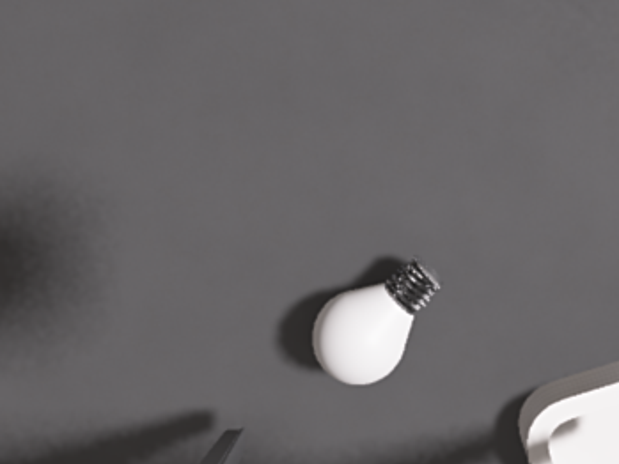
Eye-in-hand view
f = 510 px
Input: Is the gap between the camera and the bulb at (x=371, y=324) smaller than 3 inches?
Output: no
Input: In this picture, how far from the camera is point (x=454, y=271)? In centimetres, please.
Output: 14.7 centimetres.
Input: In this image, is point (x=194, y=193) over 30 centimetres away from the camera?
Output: no
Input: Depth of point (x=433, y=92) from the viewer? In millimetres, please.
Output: About 138 millimetres from the camera.
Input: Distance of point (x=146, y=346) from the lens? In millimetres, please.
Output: It's 168 millimetres away.
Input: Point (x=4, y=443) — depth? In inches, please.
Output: Roughly 7.2 inches from the viewpoint.
